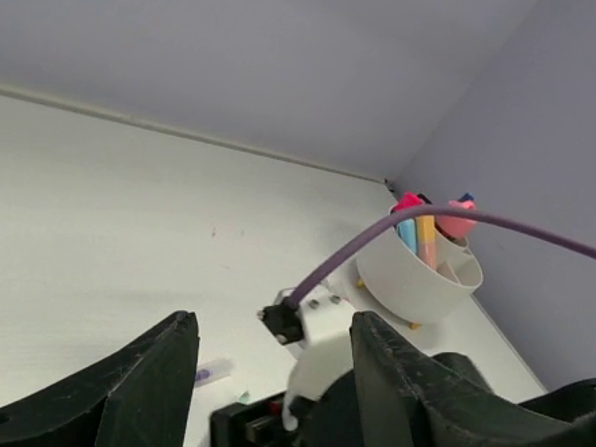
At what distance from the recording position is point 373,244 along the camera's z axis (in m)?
0.644

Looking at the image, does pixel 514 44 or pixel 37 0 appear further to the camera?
pixel 514 44

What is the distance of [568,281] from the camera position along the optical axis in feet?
2.625

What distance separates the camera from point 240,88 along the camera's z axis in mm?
765

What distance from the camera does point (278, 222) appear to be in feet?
2.287

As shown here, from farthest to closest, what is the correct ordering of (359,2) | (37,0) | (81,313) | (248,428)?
(359,2), (37,0), (81,313), (248,428)

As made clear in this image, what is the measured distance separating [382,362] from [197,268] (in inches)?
17.84

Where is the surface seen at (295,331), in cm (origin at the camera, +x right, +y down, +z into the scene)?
(-0.1, 5.8, 28.2)

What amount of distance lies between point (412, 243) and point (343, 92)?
0.323 meters

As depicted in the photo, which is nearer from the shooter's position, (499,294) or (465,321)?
(465,321)

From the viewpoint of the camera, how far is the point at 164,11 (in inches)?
25.29

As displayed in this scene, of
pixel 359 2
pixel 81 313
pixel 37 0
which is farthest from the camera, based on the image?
pixel 359 2

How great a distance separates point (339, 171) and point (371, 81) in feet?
0.540

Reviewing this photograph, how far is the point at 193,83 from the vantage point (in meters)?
0.726

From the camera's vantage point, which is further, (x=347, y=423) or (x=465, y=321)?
(x=465, y=321)

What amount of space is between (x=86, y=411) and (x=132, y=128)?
64.4cm

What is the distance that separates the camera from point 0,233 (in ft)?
1.427

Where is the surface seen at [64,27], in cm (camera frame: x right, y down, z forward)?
(-26.2, -21.9, 60.5)

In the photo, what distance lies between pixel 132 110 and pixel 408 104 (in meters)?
0.472

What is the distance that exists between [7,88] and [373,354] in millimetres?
630

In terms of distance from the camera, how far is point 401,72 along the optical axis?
87.8 cm

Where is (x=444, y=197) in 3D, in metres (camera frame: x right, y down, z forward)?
(0.267, -0.047, 0.969)

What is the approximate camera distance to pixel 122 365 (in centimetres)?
9.8
